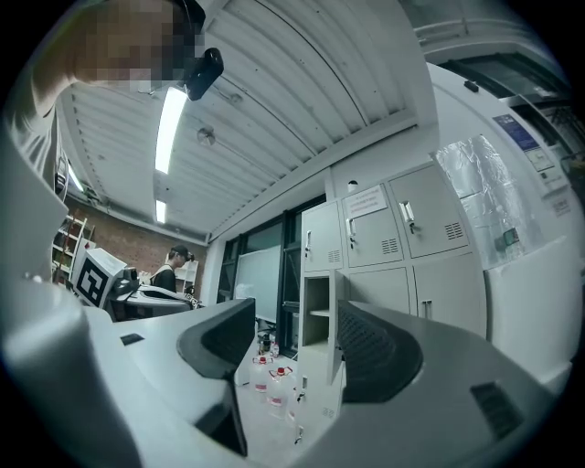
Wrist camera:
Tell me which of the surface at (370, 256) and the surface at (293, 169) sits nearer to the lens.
The surface at (370, 256) is closer to the camera.
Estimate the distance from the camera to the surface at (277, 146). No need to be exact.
I'd estimate 5 feet.
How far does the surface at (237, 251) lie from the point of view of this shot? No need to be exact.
Roughly 11 feet.
